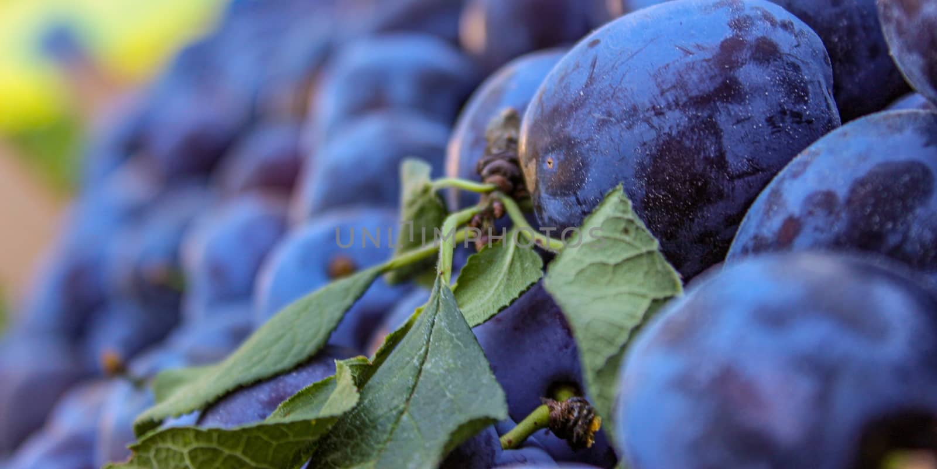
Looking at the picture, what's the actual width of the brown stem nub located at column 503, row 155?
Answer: It's about 0.2in across.
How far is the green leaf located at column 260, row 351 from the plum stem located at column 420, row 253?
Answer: Looks like 1.0in.
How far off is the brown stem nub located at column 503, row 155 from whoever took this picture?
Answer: Its depth is about 6.4in.
